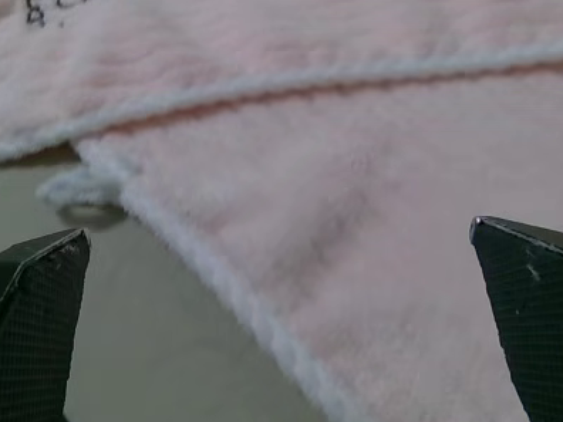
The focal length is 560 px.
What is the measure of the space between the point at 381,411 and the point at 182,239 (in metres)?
0.084

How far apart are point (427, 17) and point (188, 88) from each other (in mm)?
108

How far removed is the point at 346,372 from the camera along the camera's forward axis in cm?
15.3

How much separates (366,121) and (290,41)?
5.6 cm

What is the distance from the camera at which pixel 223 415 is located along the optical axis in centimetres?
15.5

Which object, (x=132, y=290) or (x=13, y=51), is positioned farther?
(x=13, y=51)

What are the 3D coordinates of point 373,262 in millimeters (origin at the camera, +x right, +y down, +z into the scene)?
(28, 16, 175)

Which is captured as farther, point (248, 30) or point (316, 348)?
point (248, 30)

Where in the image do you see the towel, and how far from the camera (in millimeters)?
[351,152], 204 millimeters

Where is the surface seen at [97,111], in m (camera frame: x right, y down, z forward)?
(-0.078, -0.042, 0.231)

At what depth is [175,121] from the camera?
22.4 centimetres

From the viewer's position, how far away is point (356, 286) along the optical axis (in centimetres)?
17.0

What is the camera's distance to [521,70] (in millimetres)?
225

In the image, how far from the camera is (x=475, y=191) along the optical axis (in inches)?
7.40

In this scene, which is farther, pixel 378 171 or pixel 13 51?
pixel 13 51

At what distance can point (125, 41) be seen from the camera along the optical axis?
10.28 inches

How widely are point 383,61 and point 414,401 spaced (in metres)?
0.137

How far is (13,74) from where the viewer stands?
26.1 centimetres
